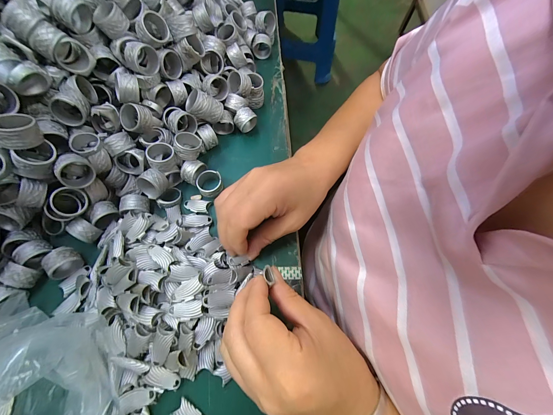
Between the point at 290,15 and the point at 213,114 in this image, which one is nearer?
the point at 213,114

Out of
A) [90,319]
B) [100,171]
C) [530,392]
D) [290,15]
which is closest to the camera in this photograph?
[530,392]

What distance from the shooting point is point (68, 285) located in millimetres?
229

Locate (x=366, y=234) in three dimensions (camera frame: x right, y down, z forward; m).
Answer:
(0.077, 0.023, 0.205)

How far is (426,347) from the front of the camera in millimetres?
137

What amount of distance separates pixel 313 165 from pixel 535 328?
0.587 ft

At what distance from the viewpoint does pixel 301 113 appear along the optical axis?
131.4 cm

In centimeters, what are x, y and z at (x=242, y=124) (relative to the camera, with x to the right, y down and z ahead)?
(-4.2, -10.1, 29.3)

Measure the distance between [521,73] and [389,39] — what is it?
1.53 meters

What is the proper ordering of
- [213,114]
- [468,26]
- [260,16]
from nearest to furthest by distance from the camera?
[468,26] → [213,114] → [260,16]

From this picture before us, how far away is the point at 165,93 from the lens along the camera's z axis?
273 millimetres

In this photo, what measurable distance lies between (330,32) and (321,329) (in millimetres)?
1255

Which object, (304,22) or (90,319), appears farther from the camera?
(304,22)

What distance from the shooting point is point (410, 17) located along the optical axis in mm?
1236

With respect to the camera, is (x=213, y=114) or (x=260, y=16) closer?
(x=213, y=114)

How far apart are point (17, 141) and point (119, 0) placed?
166mm

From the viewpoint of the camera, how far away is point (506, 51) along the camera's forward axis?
0.13m

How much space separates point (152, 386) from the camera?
0.20m

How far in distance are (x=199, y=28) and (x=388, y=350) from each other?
0.39 meters

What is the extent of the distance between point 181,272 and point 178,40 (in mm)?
238

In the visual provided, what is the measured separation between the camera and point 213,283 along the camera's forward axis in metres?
0.22

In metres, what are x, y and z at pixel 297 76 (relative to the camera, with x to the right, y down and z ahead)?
(0.103, -0.643, 1.184)

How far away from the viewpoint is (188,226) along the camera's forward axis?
253mm
